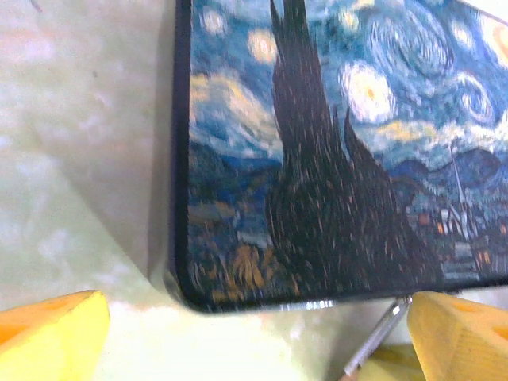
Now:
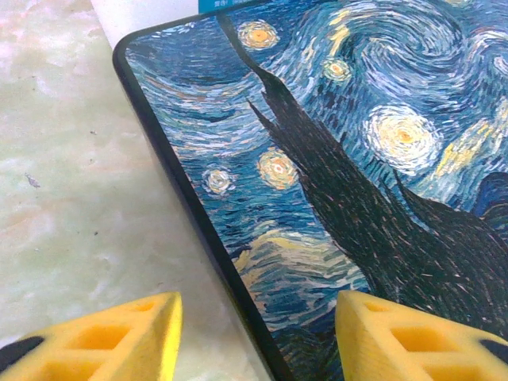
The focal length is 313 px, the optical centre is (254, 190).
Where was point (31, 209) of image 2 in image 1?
[29, 29]
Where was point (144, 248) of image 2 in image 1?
[139, 102]
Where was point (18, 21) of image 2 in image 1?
out of view
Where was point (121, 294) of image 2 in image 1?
[110, 133]
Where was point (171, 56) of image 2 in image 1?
out of view
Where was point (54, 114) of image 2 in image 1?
out of view
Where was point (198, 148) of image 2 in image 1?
out of view
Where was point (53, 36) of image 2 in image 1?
out of view
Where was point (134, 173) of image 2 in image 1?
[141, 34]
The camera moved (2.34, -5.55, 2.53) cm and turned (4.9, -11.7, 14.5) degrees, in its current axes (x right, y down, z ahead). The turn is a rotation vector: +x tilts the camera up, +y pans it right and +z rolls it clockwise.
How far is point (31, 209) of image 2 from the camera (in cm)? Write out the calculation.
Same point in image 1: (29, 29)
Lens distortion: small
With the camera's turn undone = (29, 29) rotated by (-4.9, 11.7, -14.5) degrees = (95, 122)
Shift in y = 122 - 209 = -87 px
Pixels from centre = 122 - 190 = -68 px
Depth = (focal length × move down - pixels from centre × move ahead) / shift = (313 × (-5.55) - (-68) × 2.53) / (-87) = (-1737.15 - (-172.04)) / (-87) = -1565.11 / (-87) = 18.0 cm
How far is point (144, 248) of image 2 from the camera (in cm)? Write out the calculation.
Same point in image 1: (139, 102)
Lens distortion: small
With the camera's turn undone = (139, 102) rotated by (-4.9, 11.7, -14.5) degrees = (195, 156)
Shift in y = 156 - 248 = -92 px
Pixels from centre = 156 - 190 = -34 px
Depth = (focal length × move down - pixels from centre × move ahead) / shift = (313 × (-5.55) - (-34) × 2.53) / (-92) = (-1737.15 - (-86.02)) / (-92) = -1651.13 / (-92) = 17.9 cm
